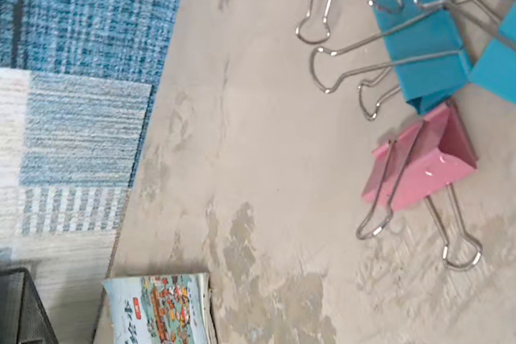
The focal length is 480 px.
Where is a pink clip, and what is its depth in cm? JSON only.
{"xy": [442, 163], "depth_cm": 21.4}
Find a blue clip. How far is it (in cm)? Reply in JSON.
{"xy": [437, 77], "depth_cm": 21.9}
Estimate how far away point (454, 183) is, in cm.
23.1
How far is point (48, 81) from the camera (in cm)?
45.4
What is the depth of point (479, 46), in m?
0.22
